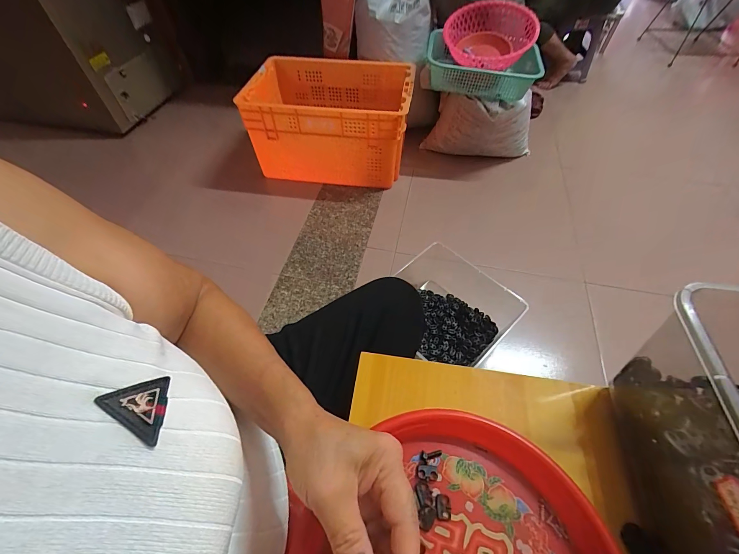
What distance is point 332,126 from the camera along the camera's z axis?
1.126m

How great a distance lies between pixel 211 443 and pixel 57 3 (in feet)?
5.856

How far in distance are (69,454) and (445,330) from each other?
2.826 feet

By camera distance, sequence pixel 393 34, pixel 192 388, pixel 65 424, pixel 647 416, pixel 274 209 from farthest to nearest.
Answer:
pixel 274 209
pixel 393 34
pixel 647 416
pixel 192 388
pixel 65 424

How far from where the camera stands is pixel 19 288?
15.0cm

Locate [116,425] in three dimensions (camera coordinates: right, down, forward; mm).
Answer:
(-125, 74, 161)

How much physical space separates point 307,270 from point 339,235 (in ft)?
0.617

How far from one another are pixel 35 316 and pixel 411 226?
1446 millimetres

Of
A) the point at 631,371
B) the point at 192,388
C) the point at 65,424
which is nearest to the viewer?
the point at 65,424

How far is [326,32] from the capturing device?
52.20 inches

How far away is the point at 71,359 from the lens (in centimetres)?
15.7

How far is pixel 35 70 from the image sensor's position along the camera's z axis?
1343 mm

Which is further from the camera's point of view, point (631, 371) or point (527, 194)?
point (527, 194)

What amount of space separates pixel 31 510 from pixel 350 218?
1.142m

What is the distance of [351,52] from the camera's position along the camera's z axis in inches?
51.17

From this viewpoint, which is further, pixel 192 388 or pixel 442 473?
pixel 442 473

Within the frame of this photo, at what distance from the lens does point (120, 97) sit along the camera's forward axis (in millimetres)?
1436

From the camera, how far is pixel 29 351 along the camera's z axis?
0.144 meters

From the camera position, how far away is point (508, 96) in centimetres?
126.0

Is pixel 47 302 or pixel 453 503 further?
pixel 453 503

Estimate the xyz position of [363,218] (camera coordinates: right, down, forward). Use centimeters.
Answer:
(-2.3, -22.3, 122.8)

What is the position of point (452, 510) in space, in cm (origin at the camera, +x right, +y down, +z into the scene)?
(7.0, 19.5, 27.0)

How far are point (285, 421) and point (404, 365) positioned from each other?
0.156 meters
